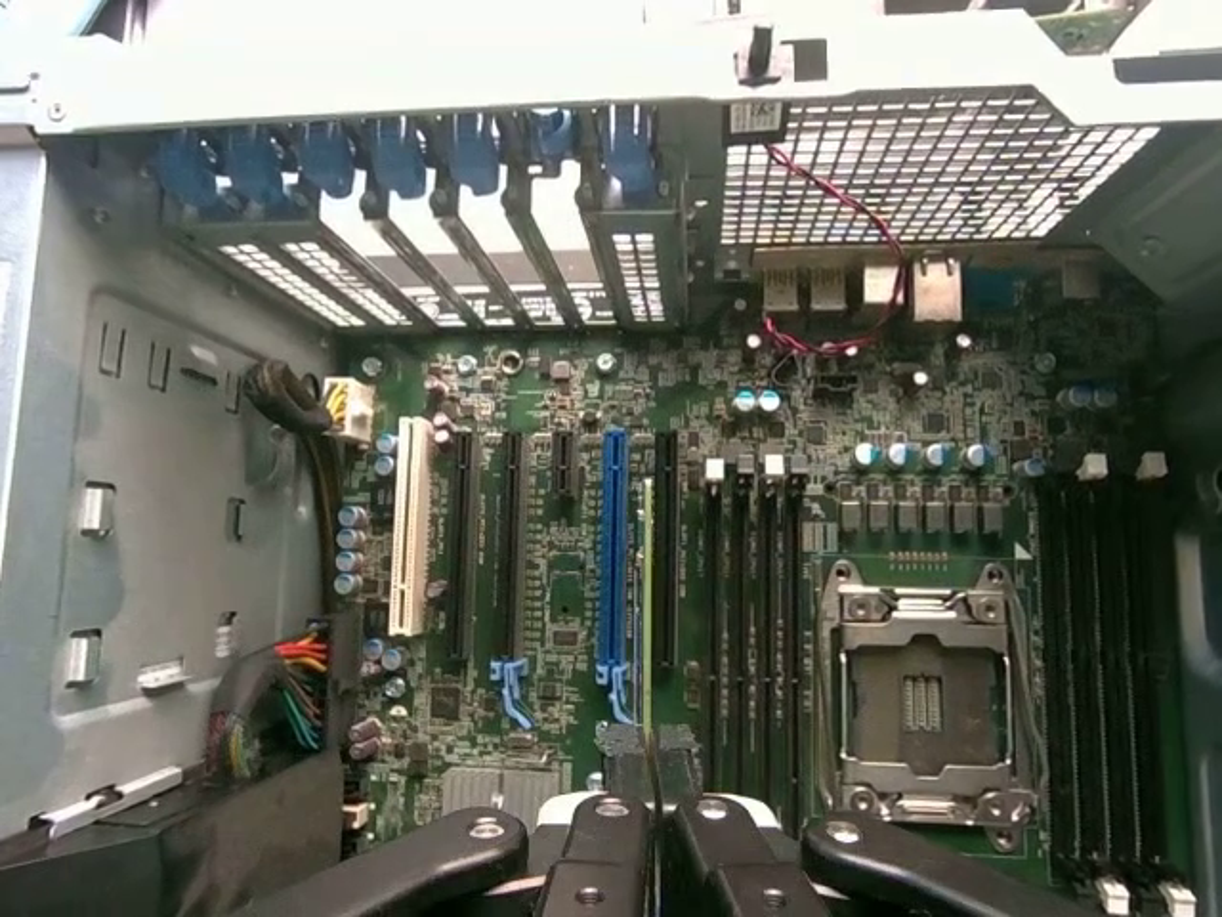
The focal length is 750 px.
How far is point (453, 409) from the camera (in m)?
0.311
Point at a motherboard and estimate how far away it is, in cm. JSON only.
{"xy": [837, 564], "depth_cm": 28.6}
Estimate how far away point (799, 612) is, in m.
0.285
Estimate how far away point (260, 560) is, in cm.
27.0
